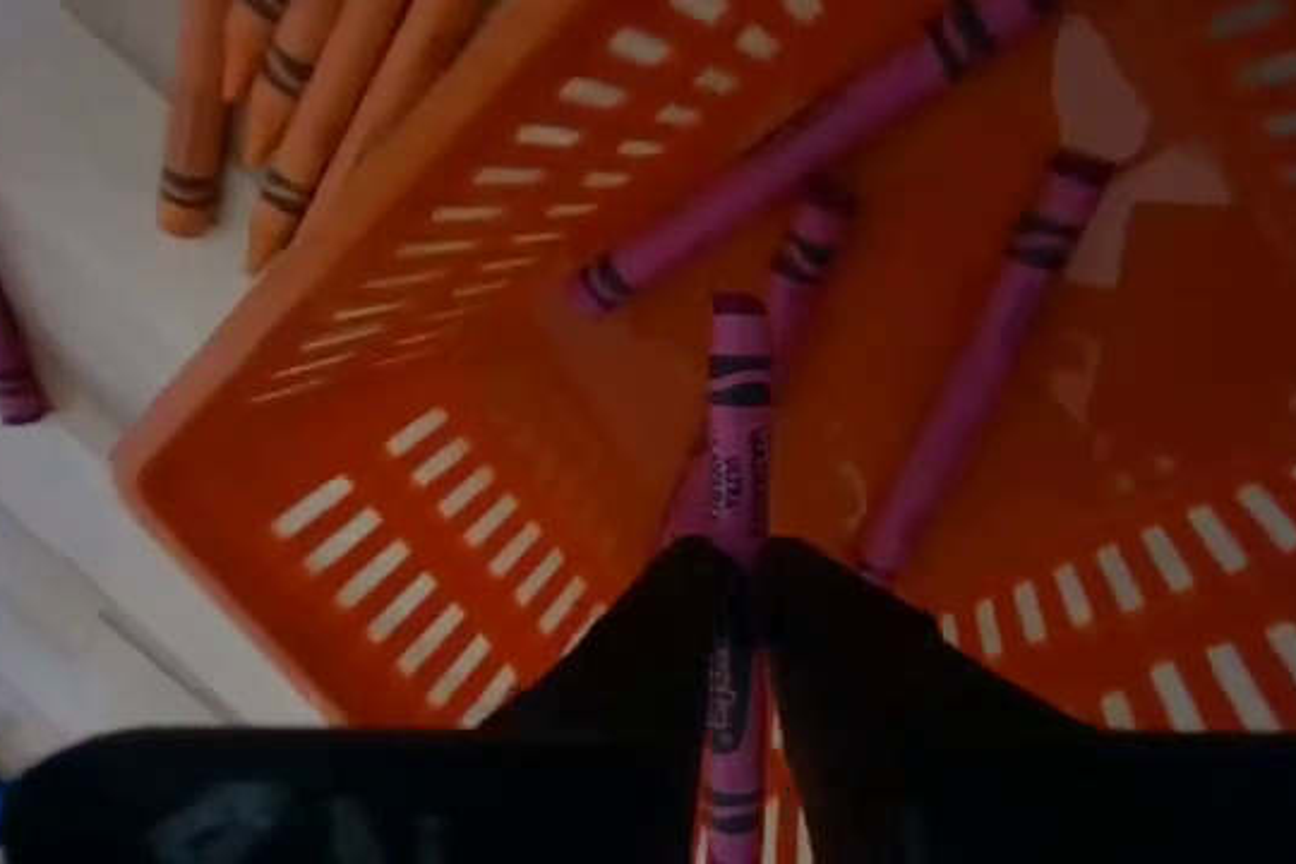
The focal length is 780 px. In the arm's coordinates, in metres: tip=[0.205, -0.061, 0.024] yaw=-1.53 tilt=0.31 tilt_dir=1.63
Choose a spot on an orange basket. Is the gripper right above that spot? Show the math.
Orange basket: at (1155, 361)
Spot straight below the gripper: (794, 482)
Error right in the picture ≈ 0.053 m
Error up in the picture ≈ 0.026 m
Picture right, in the arm's axes = (cos(yaw), sin(yaw)) = (cos(-1.53), sin(-1.53)) = (0.041, -0.999)
Picture up, in the arm's axes = (-sin(yaw), cos(yaw)) = (0.999, 0.041)
Move = error right × picture right + error up × picture up = 0.053 × (0.041, -0.999) + 0.026 × (0.999, 0.041) = (0.028, -0.052) m
Goal = tip + move = (0.205, -0.061) + (0.028, -0.052) = (0.233, -0.113) m
Distance to move = √(0.028² + (-0.052)²) = 0.059 m
Lined up (within 0.02 m)? 0.059 ≥ 0.02, so no
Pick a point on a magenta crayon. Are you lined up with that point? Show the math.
Magenta crayon: at (735, 445)
Spot straight below the gripper: (794, 482)
Error right in the picture ≈ -0.001 m
Error up in the picture ≈ 0.021 m
Picture right, in the arm's axes = (cos(yaw), sin(yaw)) = (cos(-1.53), sin(-1.53)) = (0.041, -0.999)
Picture up, in the arm's axes = (-sin(yaw), cos(yaw)) = (0.999, 0.041)
Move = error right × picture right + error up × picture up = -0.001 × (0.041, -0.999) + 0.021 × (0.999, 0.041) = (0.021, 0.002) m
Goal = tip + move = (0.205, -0.061) + (0.021, 0.002) = (0.226, -0.059) m
Distance to move = √(0.021² + 0.002²) = 0.021 m
Lined up (within 0.02 m)? 0.021 ≥ 0.02, so no
